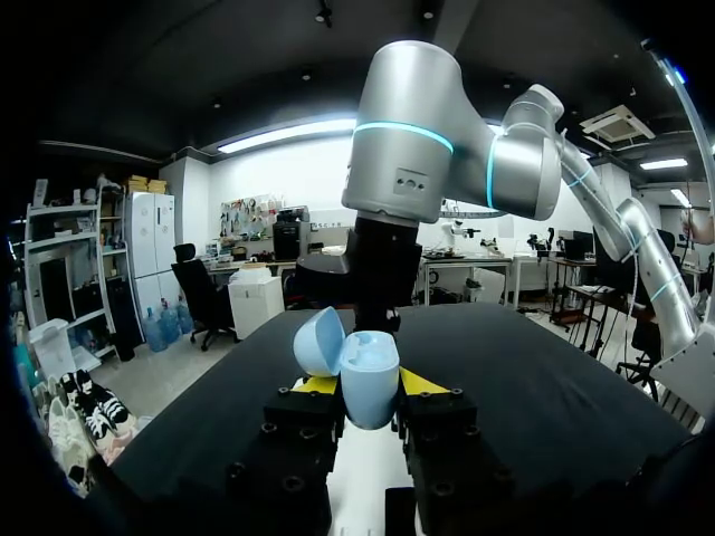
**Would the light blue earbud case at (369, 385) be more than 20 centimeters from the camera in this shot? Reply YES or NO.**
NO

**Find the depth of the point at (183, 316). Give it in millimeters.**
2207 millimeters

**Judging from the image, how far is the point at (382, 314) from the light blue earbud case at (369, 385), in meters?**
0.132 meters

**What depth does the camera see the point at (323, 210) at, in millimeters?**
3002 millimeters

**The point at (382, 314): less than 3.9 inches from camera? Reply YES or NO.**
NO

